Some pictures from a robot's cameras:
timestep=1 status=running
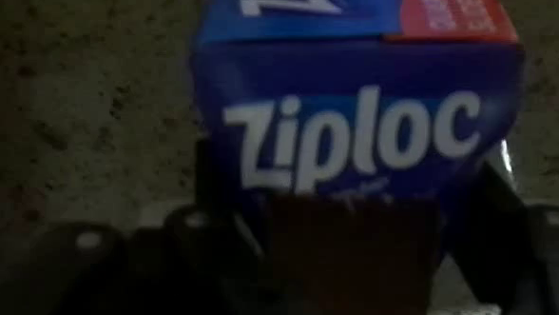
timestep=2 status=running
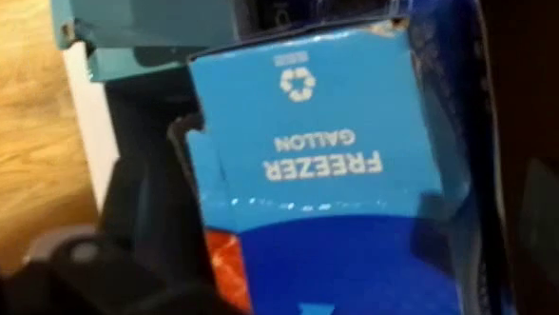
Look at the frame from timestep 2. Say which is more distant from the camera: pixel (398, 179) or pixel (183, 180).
pixel (183, 180)
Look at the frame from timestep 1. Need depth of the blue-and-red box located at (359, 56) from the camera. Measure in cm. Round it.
13
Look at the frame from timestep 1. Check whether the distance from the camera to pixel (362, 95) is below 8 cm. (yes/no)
No
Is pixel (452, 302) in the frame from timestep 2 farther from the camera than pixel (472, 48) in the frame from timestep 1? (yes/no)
Yes
